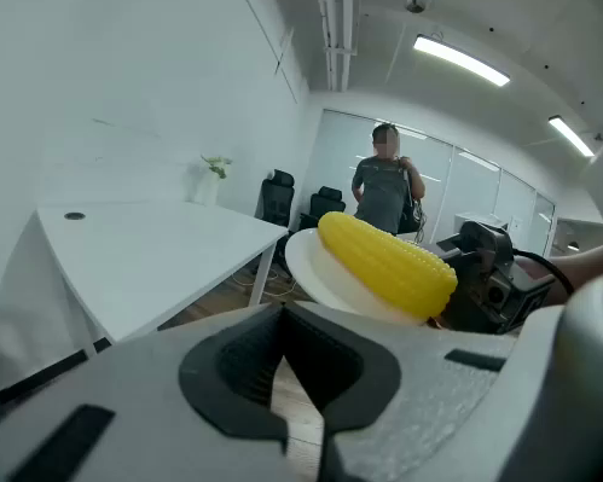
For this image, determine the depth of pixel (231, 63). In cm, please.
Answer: In camera coordinates, pixel (231, 63) has a depth of 61.0 cm.
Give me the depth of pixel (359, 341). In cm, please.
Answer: In this image, the depth of pixel (359, 341) is roughly 7.2 cm.
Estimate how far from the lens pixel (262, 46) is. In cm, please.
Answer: The range from the camera to pixel (262, 46) is 75.2 cm.
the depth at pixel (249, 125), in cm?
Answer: From the lens, pixel (249, 125) is about 103.8 cm away.
